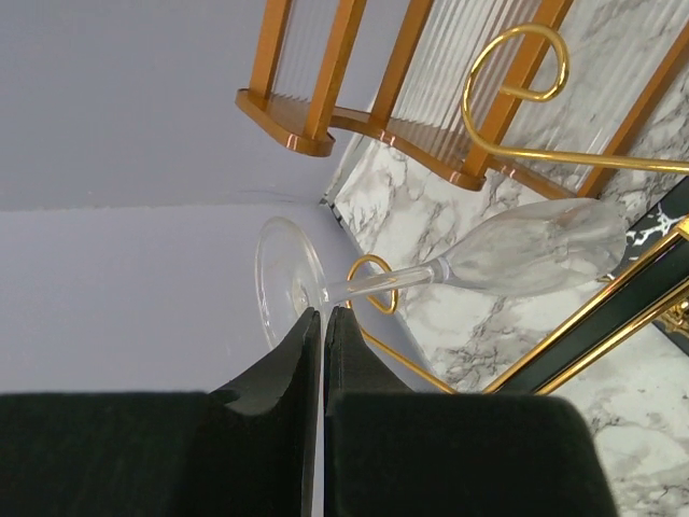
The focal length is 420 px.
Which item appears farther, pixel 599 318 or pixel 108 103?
pixel 108 103

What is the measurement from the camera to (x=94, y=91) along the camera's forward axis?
45.0cm

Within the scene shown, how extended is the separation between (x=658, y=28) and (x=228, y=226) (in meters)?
0.559

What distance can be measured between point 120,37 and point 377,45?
260mm

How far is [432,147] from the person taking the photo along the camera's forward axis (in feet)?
1.242

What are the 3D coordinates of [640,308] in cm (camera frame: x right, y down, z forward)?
(11.0, 1.7, 15.7)

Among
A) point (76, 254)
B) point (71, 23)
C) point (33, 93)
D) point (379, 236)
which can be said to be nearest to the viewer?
point (71, 23)

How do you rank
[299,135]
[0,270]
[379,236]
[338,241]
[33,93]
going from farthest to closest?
[338,241] > [379,236] > [0,270] > [33,93] > [299,135]

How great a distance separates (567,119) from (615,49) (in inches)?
2.75

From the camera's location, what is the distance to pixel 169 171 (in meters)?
0.581

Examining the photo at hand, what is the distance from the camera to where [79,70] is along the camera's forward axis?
42.8 cm

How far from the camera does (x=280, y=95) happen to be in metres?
0.330

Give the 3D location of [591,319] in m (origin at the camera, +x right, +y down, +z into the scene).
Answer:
(0.099, 0.023, 0.171)

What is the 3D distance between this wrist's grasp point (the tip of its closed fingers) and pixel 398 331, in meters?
0.527

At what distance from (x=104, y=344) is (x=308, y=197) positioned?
0.428m

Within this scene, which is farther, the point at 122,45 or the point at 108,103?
the point at 108,103

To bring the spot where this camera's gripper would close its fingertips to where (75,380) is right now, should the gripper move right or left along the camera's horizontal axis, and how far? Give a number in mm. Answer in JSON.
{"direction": "left", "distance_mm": 267}

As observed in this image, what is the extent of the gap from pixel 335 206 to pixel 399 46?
1.303 feet

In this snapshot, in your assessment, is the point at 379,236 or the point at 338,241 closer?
the point at 379,236

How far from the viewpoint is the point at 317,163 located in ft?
2.339

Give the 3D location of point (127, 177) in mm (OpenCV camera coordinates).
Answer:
(-292, -115, 554)

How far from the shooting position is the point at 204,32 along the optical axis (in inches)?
18.03

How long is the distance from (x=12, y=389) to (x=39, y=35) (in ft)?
1.088

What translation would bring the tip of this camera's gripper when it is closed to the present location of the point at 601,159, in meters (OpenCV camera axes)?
(0.105, -0.059, 0.012)

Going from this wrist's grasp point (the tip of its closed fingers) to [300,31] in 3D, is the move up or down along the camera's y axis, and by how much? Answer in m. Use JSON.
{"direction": "up", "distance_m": 0.183}

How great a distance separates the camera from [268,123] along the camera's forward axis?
11.39 inches

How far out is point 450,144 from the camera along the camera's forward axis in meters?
0.396
